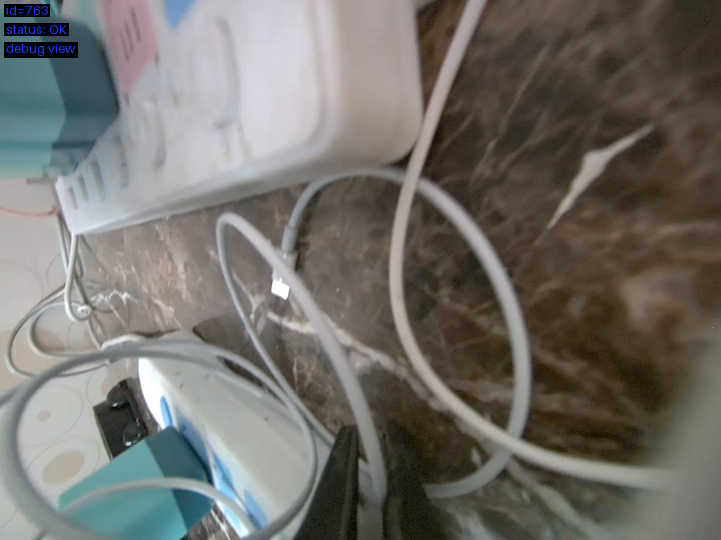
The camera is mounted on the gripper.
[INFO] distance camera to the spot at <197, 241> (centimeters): 16.3
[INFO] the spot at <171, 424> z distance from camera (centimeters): 17.3
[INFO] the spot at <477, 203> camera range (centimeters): 6.3
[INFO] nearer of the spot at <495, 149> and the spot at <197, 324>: spot at <495, 149>
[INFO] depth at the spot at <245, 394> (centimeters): 14.8
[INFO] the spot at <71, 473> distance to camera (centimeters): 61.3
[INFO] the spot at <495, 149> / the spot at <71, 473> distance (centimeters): 90.5
